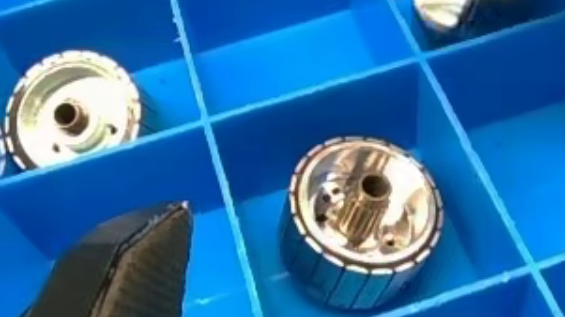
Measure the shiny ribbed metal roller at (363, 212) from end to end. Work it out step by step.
Real size ≈ 4.0 cm
Edge pixels: (298, 278), (416, 160)
Apparent size = √((416 − 298)² + (278 − 160)²) = 167 px
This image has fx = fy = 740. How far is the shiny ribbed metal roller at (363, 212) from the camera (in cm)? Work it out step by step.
Depth = focal length × real size / apparent size = 740 × 4.0 / 167 = 17.7 cm
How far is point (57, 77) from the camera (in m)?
0.19
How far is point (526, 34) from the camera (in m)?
0.18
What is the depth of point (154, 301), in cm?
8.6
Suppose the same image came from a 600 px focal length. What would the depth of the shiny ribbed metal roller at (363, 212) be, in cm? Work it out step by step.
Depth = focal length × real size / apparent size = 600 × 4.0 / 167 = 14.4 cm
